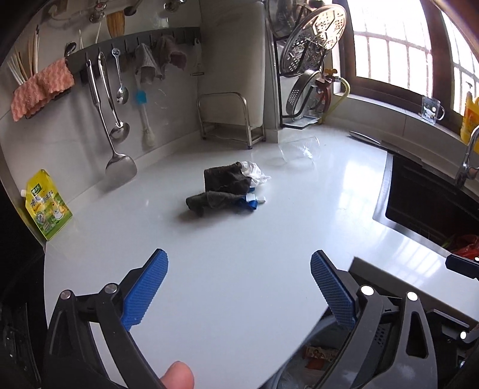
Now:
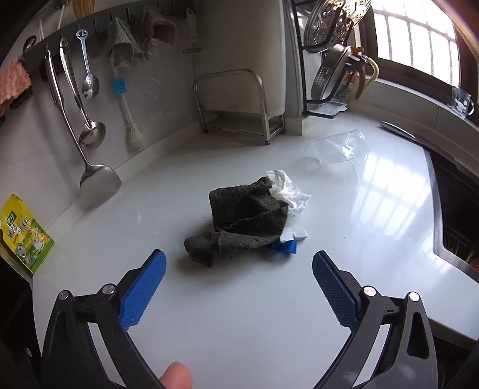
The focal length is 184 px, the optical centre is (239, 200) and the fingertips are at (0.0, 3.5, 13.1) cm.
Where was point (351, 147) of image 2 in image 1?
[307, 148]
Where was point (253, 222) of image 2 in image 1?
[229, 187]
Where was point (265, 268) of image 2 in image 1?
[237, 217]
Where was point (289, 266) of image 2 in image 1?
[251, 217]
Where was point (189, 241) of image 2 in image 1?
[189, 198]
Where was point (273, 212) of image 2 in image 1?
[241, 181]
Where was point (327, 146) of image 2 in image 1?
[291, 148]
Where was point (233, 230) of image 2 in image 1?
[217, 191]
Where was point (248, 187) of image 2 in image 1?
[227, 166]
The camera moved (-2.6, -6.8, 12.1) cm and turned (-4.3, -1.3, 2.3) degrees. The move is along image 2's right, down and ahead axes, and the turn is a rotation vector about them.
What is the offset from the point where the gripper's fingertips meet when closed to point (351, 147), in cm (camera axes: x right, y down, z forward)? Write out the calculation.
In image 1: (307, 148)
Lens distortion: too large to triangulate
Estimated depth ≈ 26.7 cm
Right of the camera ≈ 19.4 cm
Down from the camera ≈ -9.0 cm
Offset = (right, down, depth) − fingertips = (19.4, -9.0, 26.7) − (0.0, 3.5, 13.1) = (19.4, -12.5, 13.6) cm
Would the fingertips close on that exact spot? no
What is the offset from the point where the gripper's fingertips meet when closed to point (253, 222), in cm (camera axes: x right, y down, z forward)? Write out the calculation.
In image 1: (229, 187)
Lens distortion: small
With the camera's turn undone = (229, 187) rotated by (4.3, 1.3, -2.3) degrees = (232, 173)
Disparity in y = 173 − 222 = -49 px
Pixels from centre = 173 − 200 = -27 px
Depth = (focal length × move down − pixels from centre × move ahead) / disparity = (184 × (-6.8) − (-27) × 12.1) / (-49) = (-1251.2 − (-326.7)) / (-49) = -924.5 / (-49) = 18.9 cm
Right of the camera = (x − centre x) × depth / focal length = (253 − 239) × 18.9 / 184 = 1.4 cm
Down from the camera = (y − centre y) × depth / focal length = (222 − 200) × 18.9 / 184 = 2.3 cm
Offset = (right, down, depth) − fingertips = (1.4, 2.3, 18.9) − (0.0, 3.5, 13.1) = (1.4, -1.2, 5.8) cm
Would the fingertips close on that exact spot? no
